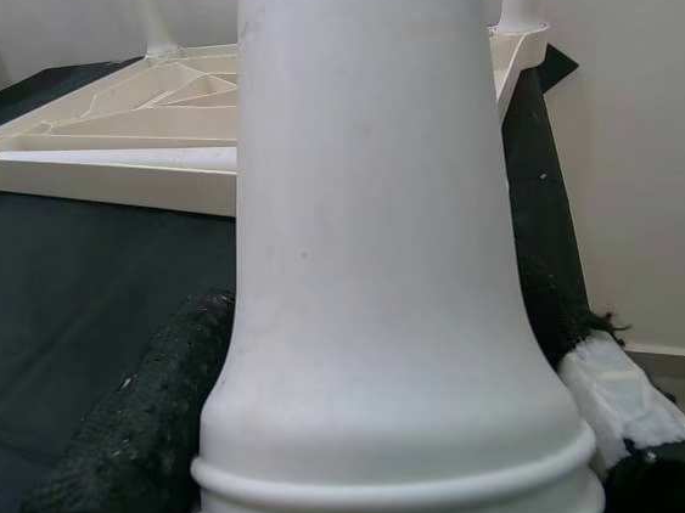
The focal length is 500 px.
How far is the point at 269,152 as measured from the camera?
0.062 metres

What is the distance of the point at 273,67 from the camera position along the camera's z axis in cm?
6.1

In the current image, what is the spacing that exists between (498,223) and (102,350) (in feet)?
0.730

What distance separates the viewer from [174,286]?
0.270 meters

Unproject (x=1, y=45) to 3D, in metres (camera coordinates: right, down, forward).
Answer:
(-0.607, -0.376, 0.857)

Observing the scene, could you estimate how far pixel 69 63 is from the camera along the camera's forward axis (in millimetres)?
848

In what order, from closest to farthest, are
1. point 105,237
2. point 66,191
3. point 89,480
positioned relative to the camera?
point 89,480, point 105,237, point 66,191

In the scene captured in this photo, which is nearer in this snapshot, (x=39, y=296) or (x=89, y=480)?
(x=89, y=480)

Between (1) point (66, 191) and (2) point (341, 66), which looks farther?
(1) point (66, 191)

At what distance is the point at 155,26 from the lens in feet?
2.181

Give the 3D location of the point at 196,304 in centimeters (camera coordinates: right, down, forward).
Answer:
(-2.2, 0.7, 7.5)

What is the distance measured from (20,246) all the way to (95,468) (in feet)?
1.121

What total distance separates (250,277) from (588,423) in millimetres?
47

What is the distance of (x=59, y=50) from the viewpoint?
83.9 cm

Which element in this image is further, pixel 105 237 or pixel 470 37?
pixel 105 237

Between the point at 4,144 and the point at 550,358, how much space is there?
52.8 centimetres

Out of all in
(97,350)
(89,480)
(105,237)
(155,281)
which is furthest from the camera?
(105,237)

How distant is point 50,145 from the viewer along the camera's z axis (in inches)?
17.04

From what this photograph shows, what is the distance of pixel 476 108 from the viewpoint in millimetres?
61

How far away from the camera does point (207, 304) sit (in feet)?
0.245

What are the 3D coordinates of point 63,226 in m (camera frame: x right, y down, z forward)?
(-0.201, -0.022, 0.350)

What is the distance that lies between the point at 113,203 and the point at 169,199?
59mm

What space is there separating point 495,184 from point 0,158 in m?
0.477
